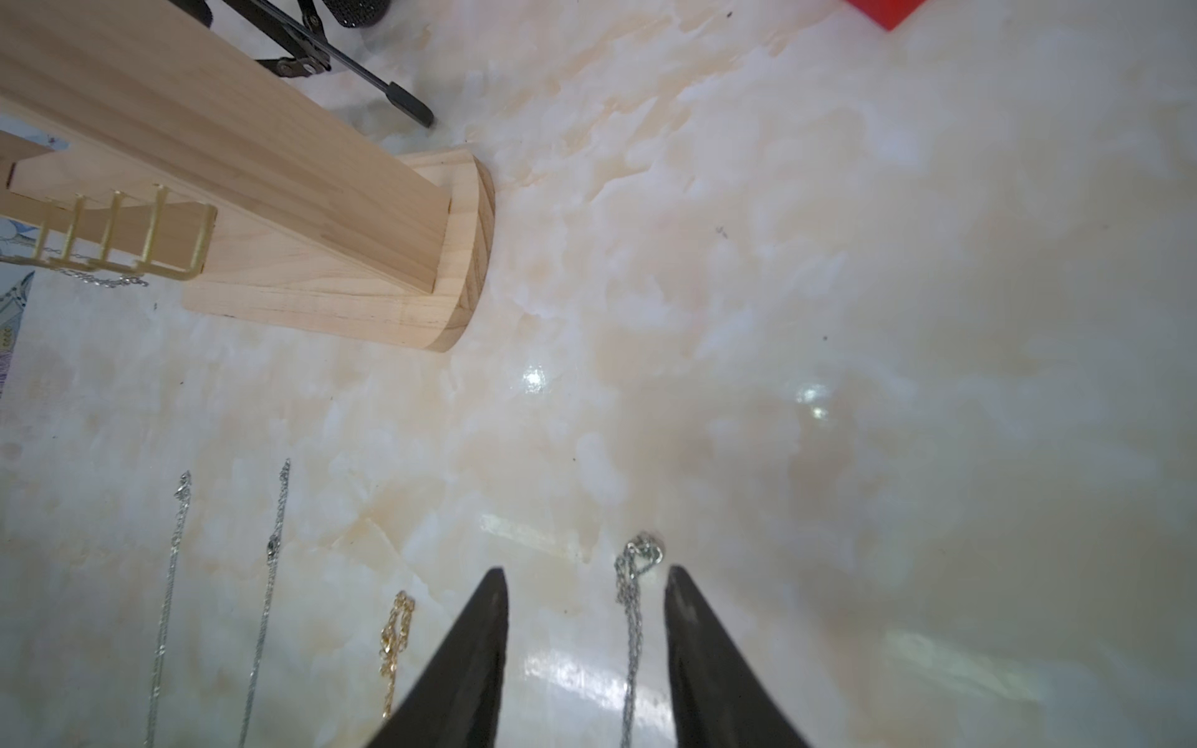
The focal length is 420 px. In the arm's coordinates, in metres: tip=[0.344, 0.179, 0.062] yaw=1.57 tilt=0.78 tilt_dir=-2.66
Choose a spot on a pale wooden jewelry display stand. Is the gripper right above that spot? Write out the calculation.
Pale wooden jewelry display stand: at (346, 247)
Where the gripper would land: (651, 551)
Error right in the image: about -0.090 m
Error up in the image: about 0.095 m
Image right, in the arm's axes = (cos(yaw), sin(yaw)) = (cos(1.57), sin(1.57)) = (0.001, 1.000)
Image up, in the arm's axes = (-sin(yaw), cos(yaw)) = (-1.000, 0.001)
Move = error right * image right + error up * image up = -0.090 * (0.001, 1.000) + 0.095 * (-1.000, 0.001) = (-0.095, -0.090) m
Goal = tip + move = (0.344, 0.179) + (-0.095, -0.090) = (0.249, 0.089) m
Length of the move = sqrt((-0.095)^2 + (-0.090)^2) = 0.131 m
Lined up (within 0.02 m)? 0.131 >= 0.02, so no
